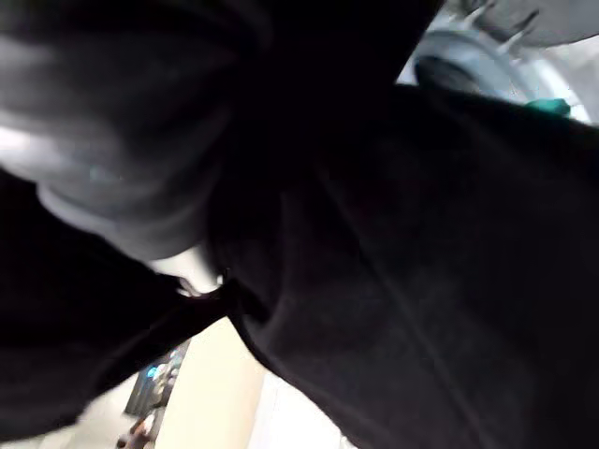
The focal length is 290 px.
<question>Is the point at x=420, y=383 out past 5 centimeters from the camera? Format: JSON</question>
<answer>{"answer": true}</answer>
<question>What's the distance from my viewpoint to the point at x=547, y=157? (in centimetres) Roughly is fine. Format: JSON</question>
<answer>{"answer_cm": 7}</answer>
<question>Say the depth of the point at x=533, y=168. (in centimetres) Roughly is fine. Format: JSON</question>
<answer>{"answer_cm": 7}</answer>
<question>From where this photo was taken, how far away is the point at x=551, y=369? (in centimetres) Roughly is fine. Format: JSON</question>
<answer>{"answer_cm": 5}</answer>
